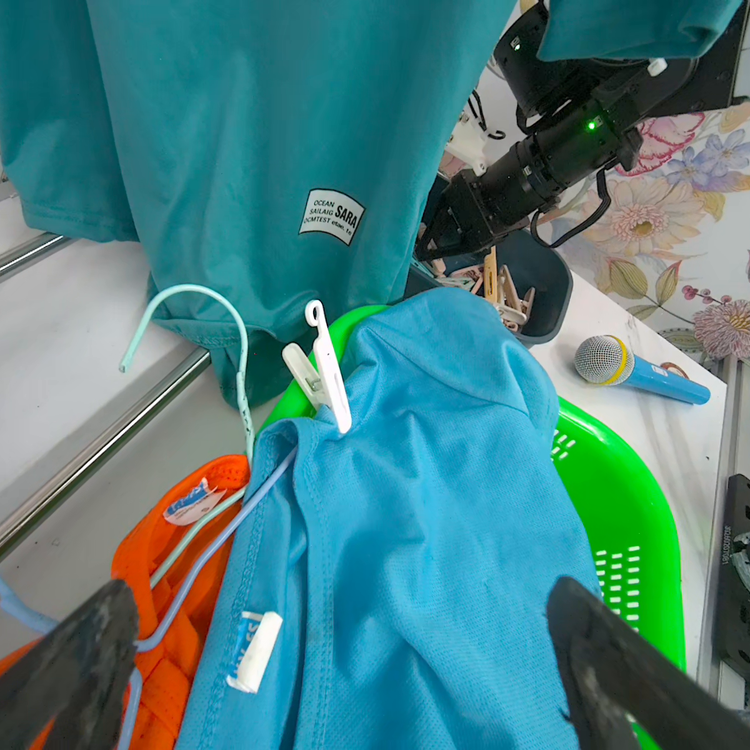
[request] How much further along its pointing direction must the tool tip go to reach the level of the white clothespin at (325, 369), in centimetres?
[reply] 14.5 centimetres
